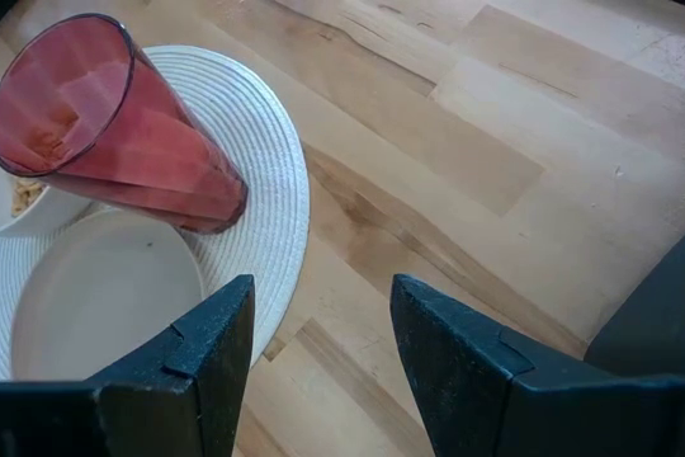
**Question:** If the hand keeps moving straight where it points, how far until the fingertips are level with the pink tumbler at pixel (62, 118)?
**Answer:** ~6.1 inches

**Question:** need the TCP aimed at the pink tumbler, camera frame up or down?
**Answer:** Up

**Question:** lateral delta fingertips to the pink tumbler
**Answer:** 5.8 inches left

